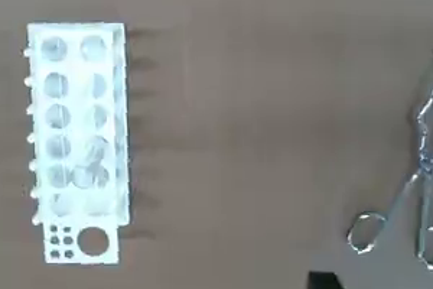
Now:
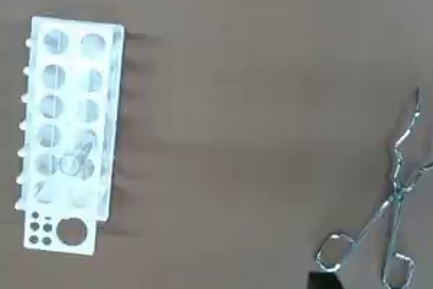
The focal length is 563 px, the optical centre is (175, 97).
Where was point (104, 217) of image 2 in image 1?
[125, 222]
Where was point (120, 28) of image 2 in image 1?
[120, 26]
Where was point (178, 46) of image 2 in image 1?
[182, 38]
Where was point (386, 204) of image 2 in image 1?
[414, 178]
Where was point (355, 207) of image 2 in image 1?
[383, 184]
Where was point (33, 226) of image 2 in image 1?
[53, 240]
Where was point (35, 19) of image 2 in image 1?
[31, 27]
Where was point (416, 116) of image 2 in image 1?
out of view
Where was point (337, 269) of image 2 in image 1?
[369, 250]
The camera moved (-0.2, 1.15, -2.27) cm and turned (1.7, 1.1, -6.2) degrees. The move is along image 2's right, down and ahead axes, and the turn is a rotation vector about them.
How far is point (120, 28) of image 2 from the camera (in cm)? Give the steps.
Match in image 1: (120, 26)
Lens distortion: small
Corrected for the turn = (120, 26) rotated by (-1.7, -1.1, 6.2) degrees = (116, 37)
Parallax in y = 37 − 28 = 9 px, too small to triangulate
Depth ≈ 59.6 cm
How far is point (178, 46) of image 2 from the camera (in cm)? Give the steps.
Match in image 1: (182, 38)
Lens distortion: small
Corrected for the turn = (182, 38) rotated by (-1.7, -1.1, 6.2) degrees = (177, 55)
Parallax in y = 55 − 46 = 9 px, too small to triangulate
Depth ≈ 60.8 cm
